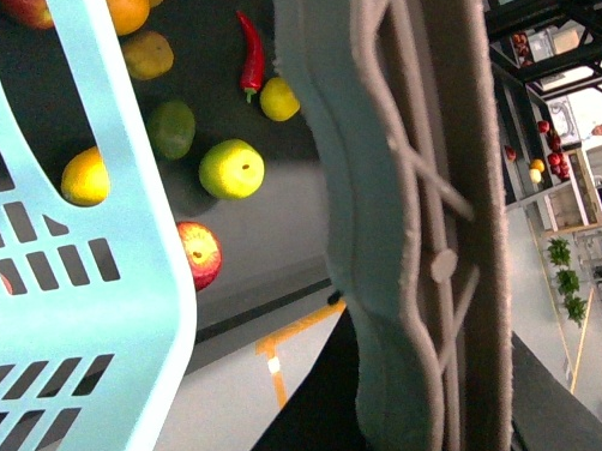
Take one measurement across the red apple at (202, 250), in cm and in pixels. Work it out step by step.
Physical span ≈ 6.8 cm
Endpoints: (194, 222), (212, 281)
Span in pixels = √((212 - 194)² + (281 - 222)²) = 62 px
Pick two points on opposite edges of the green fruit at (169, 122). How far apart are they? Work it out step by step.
Physical span ≈ 6.5 cm
Endpoints: (163, 104), (181, 157)
Span in pixels = √((181 - 163)² + (157 - 104)²) = 56 px
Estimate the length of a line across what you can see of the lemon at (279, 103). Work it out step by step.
Physical span ≈ 6.3 cm
Endpoints: (266, 84), (289, 118)
Span in pixels = √((289 - 266)² + (118 - 84)²) = 41 px
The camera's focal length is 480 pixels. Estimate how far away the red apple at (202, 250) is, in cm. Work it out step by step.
Depth = focal length · physical span / span in pixels = 480 · 6.8 / 62 = 52.6 cm
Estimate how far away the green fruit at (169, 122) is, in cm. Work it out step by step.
Depth = focal length · physical span / span in pixels = 480 · 6.5 / 56 = 55.7 cm
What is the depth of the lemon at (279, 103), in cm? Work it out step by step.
Depth = focal length · physical span / span in pixels = 480 · 6.3 / 41 = 73.8 cm
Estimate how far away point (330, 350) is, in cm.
7.3
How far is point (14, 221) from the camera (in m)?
0.248
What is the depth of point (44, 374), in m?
0.218
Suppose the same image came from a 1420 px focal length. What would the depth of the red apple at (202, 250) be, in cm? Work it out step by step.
Depth = focal length · physical span / span in pixels = 1420 · 6.8 / 62 = 155.7 cm
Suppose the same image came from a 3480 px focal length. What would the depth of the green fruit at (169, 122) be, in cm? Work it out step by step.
Depth = focal length · physical span / span in pixels = 3480 · 6.5 / 56 = 403.9 cm
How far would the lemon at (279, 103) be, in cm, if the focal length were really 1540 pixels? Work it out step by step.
Depth = focal length · physical span / span in pixels = 1540 · 6.3 / 41 = 236.6 cm
